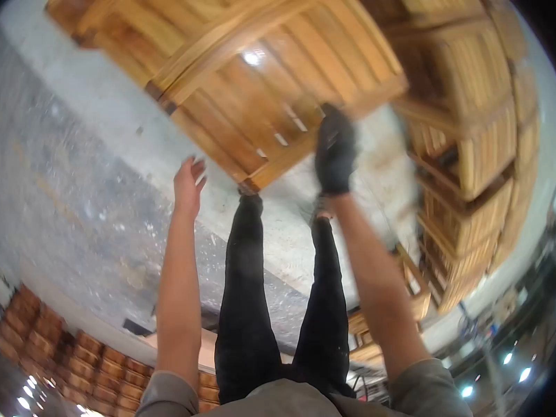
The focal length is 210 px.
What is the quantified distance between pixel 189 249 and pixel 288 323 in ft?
5.41

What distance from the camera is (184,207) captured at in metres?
0.40

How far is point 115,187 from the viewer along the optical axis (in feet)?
2.91

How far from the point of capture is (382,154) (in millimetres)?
945

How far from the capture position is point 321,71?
0.36 m

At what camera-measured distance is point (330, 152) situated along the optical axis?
330 mm

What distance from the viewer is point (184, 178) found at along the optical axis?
41.3 centimetres

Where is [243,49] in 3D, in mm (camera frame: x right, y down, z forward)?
(-58, -304, 323)

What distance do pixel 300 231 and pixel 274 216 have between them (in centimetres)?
17.8

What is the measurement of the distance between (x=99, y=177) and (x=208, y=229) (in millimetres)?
689

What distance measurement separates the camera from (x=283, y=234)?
115.9 centimetres

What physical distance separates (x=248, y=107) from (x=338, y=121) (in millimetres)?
175

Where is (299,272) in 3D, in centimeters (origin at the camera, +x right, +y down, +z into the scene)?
(14.5, 42.5, 137.2)

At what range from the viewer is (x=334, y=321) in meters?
0.54

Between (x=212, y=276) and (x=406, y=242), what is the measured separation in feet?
4.41

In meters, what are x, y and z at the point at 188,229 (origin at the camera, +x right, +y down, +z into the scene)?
(-0.177, 0.042, 0.396)

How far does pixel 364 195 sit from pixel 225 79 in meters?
0.92

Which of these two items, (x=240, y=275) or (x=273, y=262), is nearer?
(x=240, y=275)

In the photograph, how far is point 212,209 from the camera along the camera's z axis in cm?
102.6
